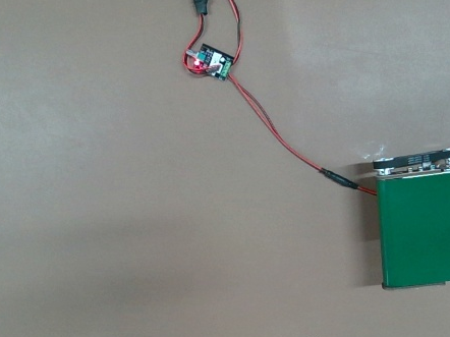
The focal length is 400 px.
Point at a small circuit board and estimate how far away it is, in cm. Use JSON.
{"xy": [209, 56], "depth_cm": 54.6}
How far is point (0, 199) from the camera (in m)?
0.605
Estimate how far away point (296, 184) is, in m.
0.585
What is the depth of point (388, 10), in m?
0.538
